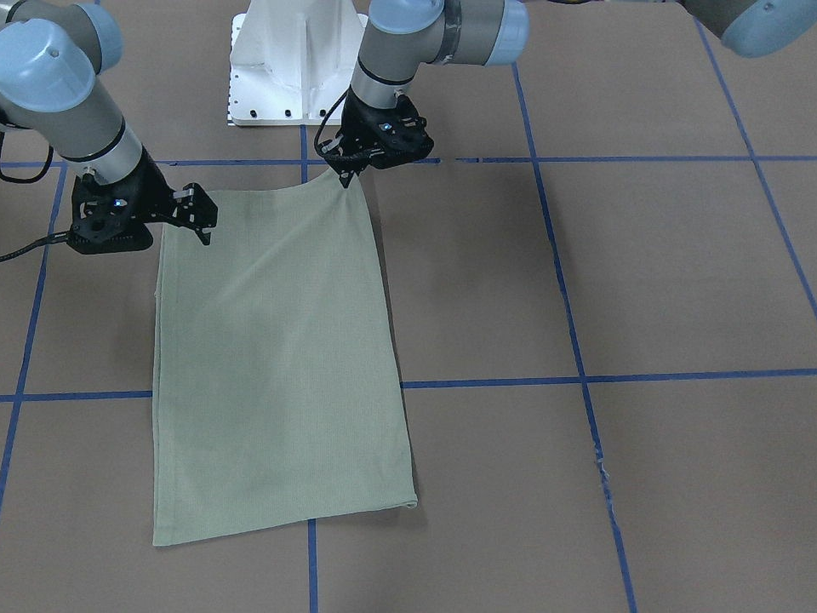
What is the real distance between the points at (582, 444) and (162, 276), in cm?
65.7
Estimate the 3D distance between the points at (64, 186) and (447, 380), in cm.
68.9
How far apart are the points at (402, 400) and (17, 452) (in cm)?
52.1
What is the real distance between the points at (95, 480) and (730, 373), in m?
0.918
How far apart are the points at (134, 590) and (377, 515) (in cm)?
31.2
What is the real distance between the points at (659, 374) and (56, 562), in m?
0.861
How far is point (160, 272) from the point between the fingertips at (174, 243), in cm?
12.9
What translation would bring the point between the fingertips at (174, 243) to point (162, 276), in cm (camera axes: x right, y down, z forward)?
-5.2, 3.6, 11.7
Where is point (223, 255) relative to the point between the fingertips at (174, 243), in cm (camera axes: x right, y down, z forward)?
3.6, 0.3, 13.7
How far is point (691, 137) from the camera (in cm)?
106.6
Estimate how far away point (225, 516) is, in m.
0.754
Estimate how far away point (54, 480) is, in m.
0.767
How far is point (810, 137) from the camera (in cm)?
107.8
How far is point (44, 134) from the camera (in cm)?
53.9
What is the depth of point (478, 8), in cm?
67.6
